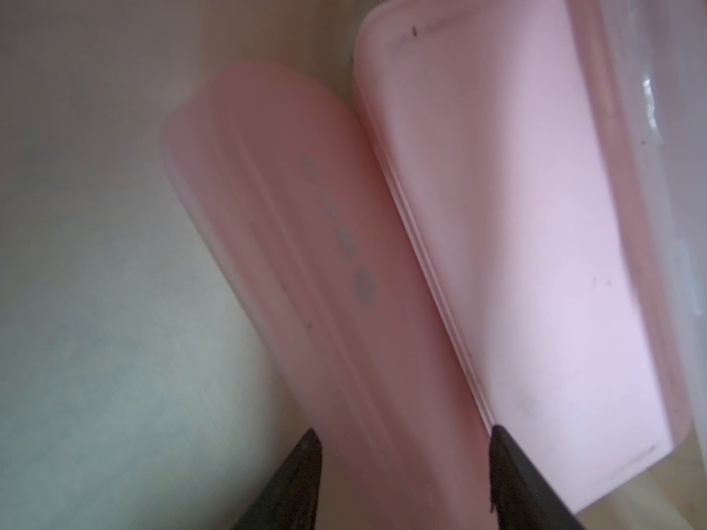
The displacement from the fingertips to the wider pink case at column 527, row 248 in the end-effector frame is 4 centimetres right, 5 centimetres up and 3 centimetres forward.
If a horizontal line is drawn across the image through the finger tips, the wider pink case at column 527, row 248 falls above it.
